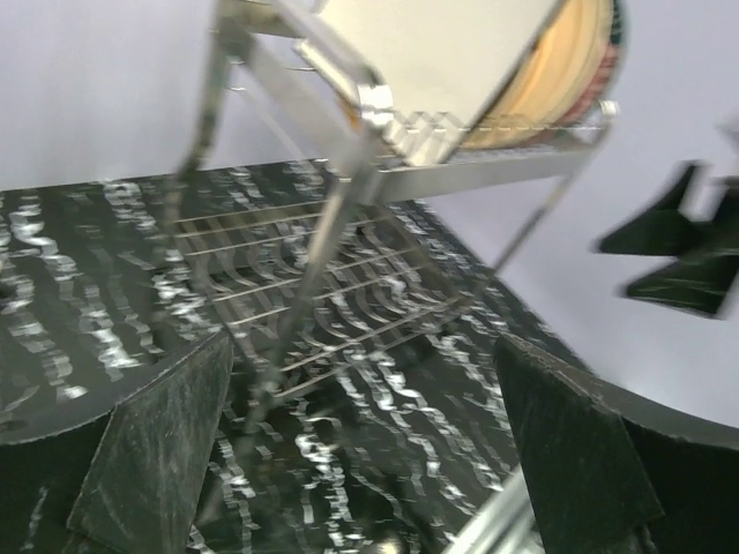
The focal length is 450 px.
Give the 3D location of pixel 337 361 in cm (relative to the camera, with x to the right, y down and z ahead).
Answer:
(-4.7, 11.4, 63.7)

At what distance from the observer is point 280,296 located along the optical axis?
0.678 meters

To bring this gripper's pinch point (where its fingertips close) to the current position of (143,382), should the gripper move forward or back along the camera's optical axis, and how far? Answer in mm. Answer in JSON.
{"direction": "back", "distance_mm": 54}

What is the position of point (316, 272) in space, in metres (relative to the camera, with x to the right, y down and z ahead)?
(-0.042, -0.006, 0.347)

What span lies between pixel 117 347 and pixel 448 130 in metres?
0.444

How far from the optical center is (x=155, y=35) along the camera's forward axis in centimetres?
58.3

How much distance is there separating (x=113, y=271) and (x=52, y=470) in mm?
606

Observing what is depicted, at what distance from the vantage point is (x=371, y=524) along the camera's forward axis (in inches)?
19.82

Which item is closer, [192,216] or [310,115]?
[310,115]

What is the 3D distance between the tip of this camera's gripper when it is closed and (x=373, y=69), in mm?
189

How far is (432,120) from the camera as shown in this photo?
1.124 ft

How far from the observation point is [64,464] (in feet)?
0.215

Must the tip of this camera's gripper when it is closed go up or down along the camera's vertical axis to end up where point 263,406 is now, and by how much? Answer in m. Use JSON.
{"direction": "down", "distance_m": 0.121}

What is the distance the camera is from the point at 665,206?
0.450 metres

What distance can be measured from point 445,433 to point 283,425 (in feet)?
0.753

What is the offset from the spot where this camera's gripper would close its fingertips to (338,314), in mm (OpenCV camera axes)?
(-48, 32, 549)

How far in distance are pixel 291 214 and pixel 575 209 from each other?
525 mm

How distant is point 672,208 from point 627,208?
14.00 inches

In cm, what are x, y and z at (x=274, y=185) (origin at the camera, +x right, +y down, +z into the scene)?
(-18.4, -18.2, 85.4)

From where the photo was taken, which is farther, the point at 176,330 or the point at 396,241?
the point at 396,241

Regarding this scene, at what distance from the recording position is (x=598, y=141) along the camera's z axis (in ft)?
1.709

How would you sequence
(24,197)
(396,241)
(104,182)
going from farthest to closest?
(396,241) > (104,182) > (24,197)

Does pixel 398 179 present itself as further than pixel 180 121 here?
No

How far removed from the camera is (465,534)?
53.9cm

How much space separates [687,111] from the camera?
0.682 meters

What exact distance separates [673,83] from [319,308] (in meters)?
0.646

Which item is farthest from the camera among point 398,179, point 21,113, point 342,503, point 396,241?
point 396,241
